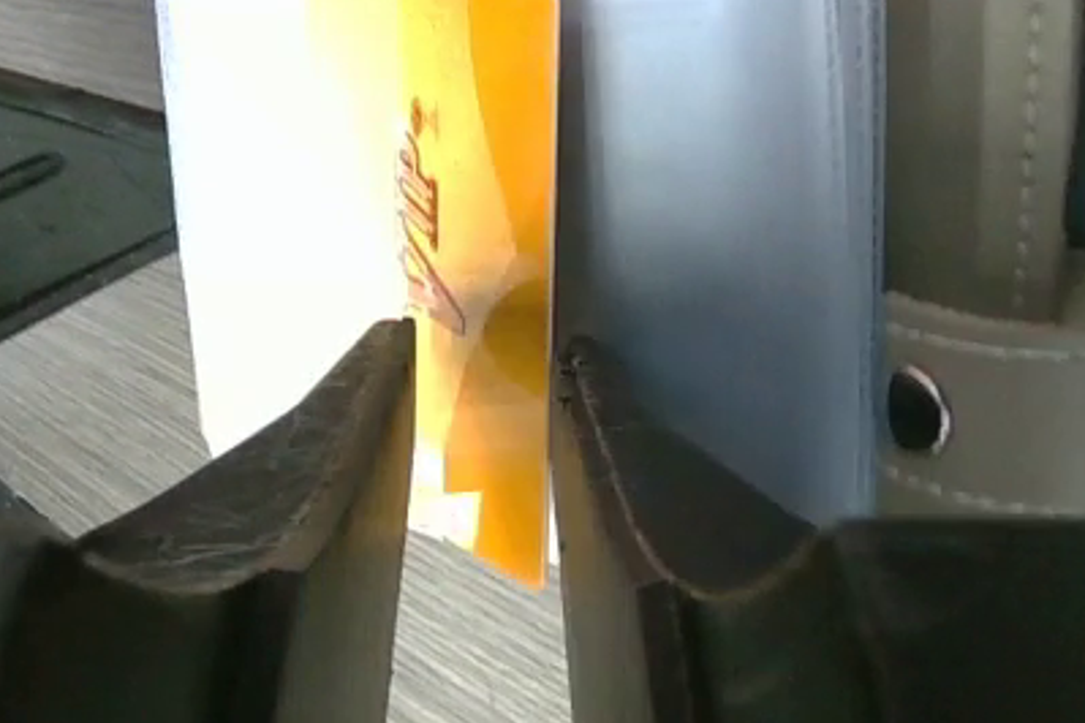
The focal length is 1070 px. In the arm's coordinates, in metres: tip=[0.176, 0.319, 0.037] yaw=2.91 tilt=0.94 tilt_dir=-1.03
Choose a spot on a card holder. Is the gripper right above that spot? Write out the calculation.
Card holder: at (1053, 360)
Where the gripper would land: (489, 354)
Offset right in the image ≈ 0.069 m
Offset up in the image ≈ 0.014 m
Image right, in the arm's axes = (cos(yaw), sin(yaw)) = (cos(2.91), sin(2.91)) = (-0.973, 0.230)
Image up, in the arm's axes = (-sin(yaw), cos(yaw)) = (-0.230, -0.973)
Move = offset right × image right + offset up × image up = 0.069 × (-0.973, 0.230) + 0.014 × (-0.230, -0.973) = (-0.070, 0.002) m
New position = tip + move = (0.176, 0.319) + (-0.070, 0.002) = (0.106, 0.321) m
Distance to move = √((-0.070)² + 0.002²) = 0.070 m
Lined up (within 0.02 m)? 0.070 ≥ 0.02, so no
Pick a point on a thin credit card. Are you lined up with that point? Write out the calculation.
Thin credit card: at (360, 115)
Where the gripper would land: (489, 354)
Offset right in the image ≈ -0.026 m
Offset up in the image ≈ 0.031 m
Image right, in the arm's axes = (cos(yaw), sin(yaw)) = (cos(2.91), sin(2.91)) = (-0.973, 0.230)
Image up, in the arm's axes = (-sin(yaw), cos(yaw)) = (-0.230, -0.973)
Move = offset right × image right + offset up × image up = -0.026 × (-0.973, 0.230) + 0.031 × (-0.230, -0.973) = (0.018, -0.036) m
New position = tip + move = (0.176, 0.319) + (0.018, -0.036) = (0.194, 0.283) m
Distance to move = √(0.018² + (-0.036)²) = 0.040 m
Lined up (within 0.02 m)? 0.040 ≥ 0.02, so no
